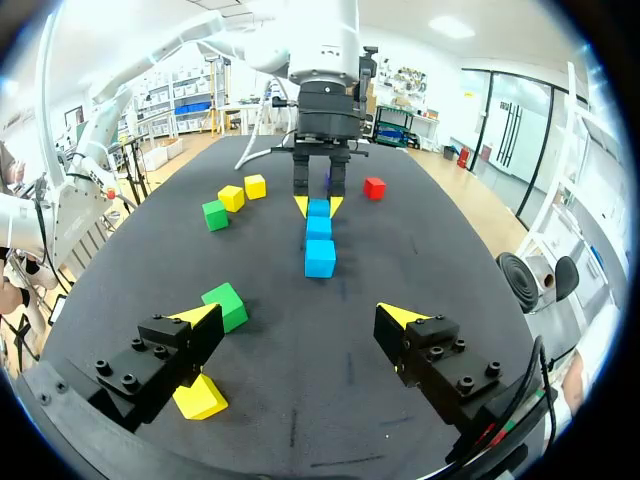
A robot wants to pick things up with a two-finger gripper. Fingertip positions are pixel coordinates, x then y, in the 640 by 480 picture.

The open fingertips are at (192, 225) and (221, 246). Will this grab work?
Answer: No

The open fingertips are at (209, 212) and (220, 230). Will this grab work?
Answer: Yes

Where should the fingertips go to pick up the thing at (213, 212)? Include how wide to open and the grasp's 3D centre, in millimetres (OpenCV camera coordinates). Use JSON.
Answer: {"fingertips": [[199, 225], [232, 214]], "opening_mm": 52, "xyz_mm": [-131, -18, 289]}

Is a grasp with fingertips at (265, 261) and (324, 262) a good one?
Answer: No

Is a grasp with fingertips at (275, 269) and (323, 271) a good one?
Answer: No

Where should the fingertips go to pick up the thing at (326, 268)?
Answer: [[295, 262], [341, 264]]

